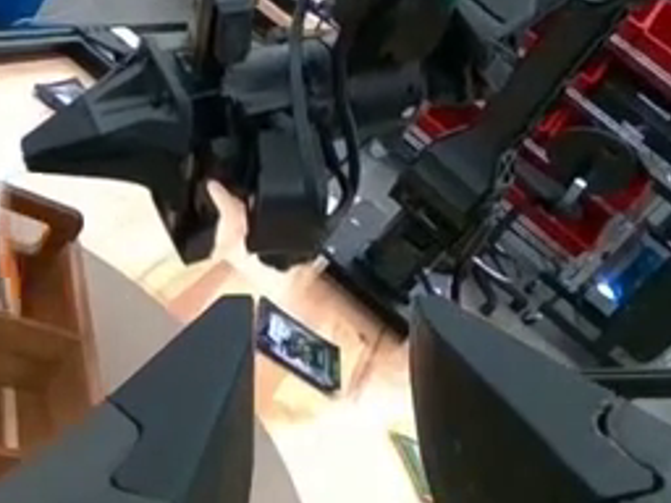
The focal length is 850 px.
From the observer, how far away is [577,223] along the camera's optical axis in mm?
3871

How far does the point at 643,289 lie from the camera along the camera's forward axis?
154.32 inches

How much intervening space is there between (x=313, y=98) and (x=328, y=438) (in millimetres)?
253

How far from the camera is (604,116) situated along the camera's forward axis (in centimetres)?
379.9

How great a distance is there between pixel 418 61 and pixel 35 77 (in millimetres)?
393

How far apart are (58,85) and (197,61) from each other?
37.3 cm

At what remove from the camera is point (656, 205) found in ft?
12.574

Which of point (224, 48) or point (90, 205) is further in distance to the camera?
point (90, 205)

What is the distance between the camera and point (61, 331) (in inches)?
15.32

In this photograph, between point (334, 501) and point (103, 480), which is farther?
point (334, 501)

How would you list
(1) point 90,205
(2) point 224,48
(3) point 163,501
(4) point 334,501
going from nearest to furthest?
(3) point 163,501
(2) point 224,48
(4) point 334,501
(1) point 90,205

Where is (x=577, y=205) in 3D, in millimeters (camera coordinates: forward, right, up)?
(3805, 1044, 208)

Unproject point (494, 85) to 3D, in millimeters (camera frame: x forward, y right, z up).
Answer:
(476, 87, 93)

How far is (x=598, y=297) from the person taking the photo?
13.045 feet

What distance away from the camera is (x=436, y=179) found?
725mm

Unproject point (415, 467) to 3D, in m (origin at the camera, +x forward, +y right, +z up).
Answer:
(0.613, 0.054, -0.150)

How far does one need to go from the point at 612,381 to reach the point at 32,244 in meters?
0.511

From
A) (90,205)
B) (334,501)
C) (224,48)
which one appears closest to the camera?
(224,48)

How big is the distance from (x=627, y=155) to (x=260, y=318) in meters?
3.356

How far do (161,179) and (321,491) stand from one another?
0.221 m

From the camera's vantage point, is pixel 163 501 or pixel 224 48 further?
pixel 224 48

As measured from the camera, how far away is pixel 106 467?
0.063 meters

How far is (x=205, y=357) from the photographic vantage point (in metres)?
0.085
